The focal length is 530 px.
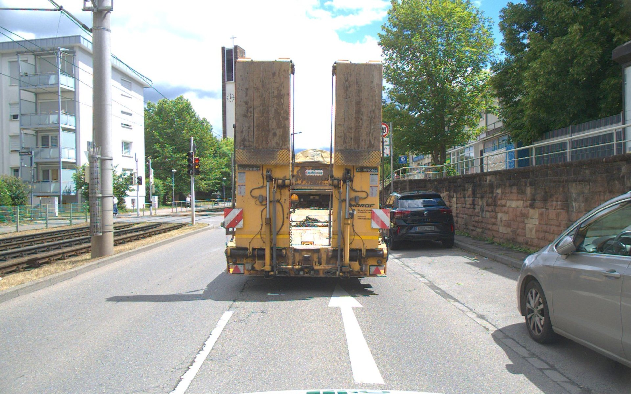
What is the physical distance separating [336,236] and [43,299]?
14.1ft

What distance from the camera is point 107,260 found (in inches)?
445

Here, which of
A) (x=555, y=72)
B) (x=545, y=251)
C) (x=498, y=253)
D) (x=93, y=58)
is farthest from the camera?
(x=555, y=72)

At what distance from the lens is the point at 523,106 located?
699 inches

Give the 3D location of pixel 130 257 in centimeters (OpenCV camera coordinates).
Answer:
(-445, 143, 1244)

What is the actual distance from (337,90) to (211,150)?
2452 inches

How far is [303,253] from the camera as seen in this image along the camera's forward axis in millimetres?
8477

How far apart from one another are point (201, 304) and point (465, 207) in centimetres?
1139

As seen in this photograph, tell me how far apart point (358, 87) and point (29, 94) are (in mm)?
45929

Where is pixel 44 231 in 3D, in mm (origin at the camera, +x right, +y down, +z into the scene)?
(-12648, 1645, 24276)

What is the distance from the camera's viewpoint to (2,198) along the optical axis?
2672cm

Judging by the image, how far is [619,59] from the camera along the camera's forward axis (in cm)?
1314

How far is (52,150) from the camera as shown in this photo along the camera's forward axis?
42.7 m

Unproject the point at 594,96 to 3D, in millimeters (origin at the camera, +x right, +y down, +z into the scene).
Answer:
(8249, -2803, 15972)

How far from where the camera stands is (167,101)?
6471cm

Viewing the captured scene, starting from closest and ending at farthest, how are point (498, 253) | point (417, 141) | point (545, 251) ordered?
point (545, 251)
point (498, 253)
point (417, 141)

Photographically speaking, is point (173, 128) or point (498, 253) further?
point (173, 128)

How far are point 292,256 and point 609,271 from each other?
15.9ft

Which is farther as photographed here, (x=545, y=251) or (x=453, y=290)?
(x=453, y=290)

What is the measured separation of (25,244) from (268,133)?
44.9 ft

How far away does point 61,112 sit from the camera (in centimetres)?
4266

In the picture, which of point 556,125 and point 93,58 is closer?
point 93,58

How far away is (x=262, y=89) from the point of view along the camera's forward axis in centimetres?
804
